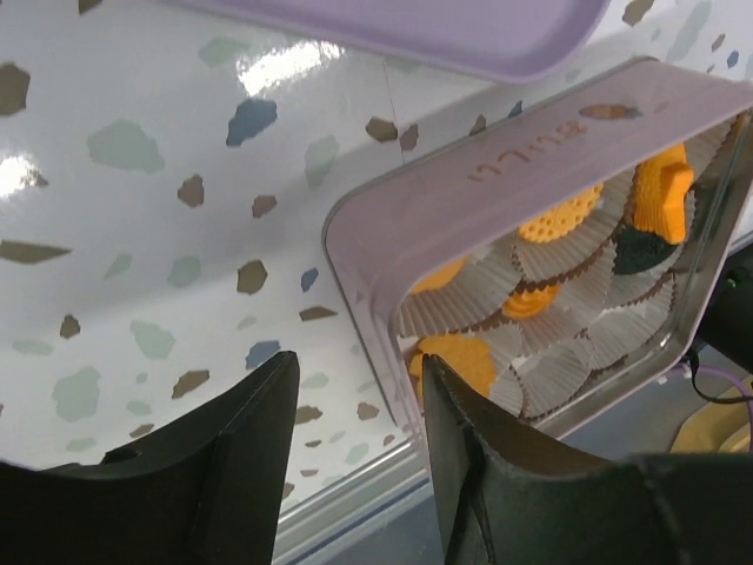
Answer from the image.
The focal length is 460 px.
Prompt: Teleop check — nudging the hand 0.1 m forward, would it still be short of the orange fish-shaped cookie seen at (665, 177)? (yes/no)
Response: no

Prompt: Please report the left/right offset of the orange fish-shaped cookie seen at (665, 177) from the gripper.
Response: right: 0.125 m

